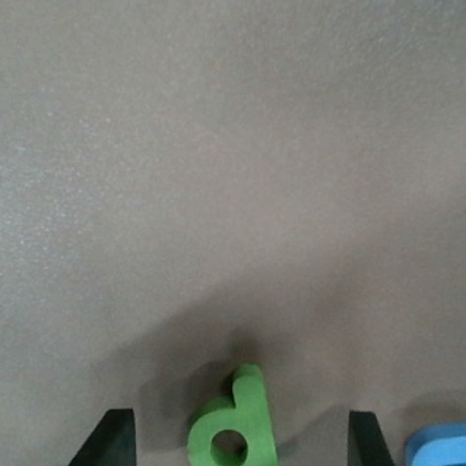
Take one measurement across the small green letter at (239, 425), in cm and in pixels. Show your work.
True size: about 2.3 cm
Edges: (188, 434), (269, 420)
Apparent size = sqrt((269 - 188)^2 + (434 - 420)^2) = 82 px
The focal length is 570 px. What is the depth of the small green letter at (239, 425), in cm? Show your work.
Depth = focal length * true size / apparent size = 570 * 2.3 / 82 = 16.0 cm
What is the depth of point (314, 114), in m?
0.146
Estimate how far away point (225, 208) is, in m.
0.150
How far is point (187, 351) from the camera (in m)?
0.158
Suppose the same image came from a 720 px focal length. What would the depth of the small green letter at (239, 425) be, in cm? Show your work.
Depth = focal length * true size / apparent size = 720 * 2.3 / 82 = 20.2 cm
